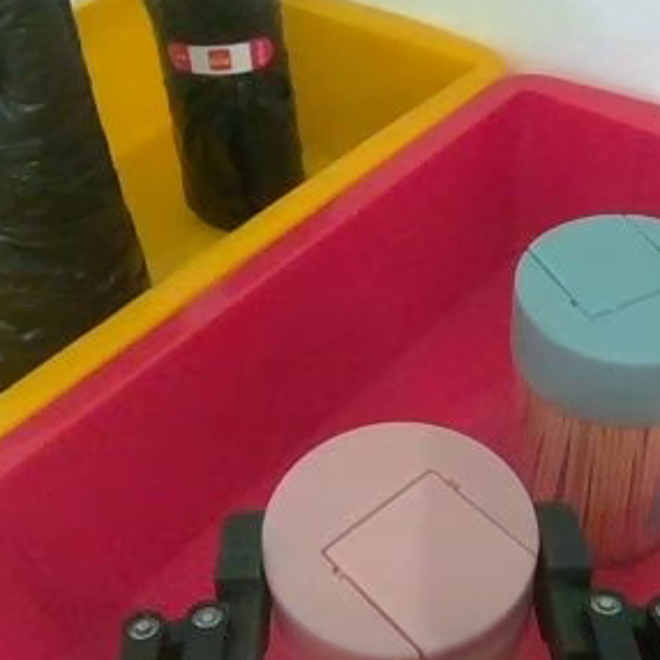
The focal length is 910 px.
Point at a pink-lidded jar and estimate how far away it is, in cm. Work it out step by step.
Location: (400, 527)
Edge pixels: (266, 576), (531, 576)
Apparent size = 531 − 266 = 265 px
Real size ≈ 4.4 cm
Distance = focal length × real size ÷ apparent size = 910 × 4.4 ÷ 265 = 15.1 cm
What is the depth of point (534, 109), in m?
0.285
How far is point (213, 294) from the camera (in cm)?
22.5
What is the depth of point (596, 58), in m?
0.288
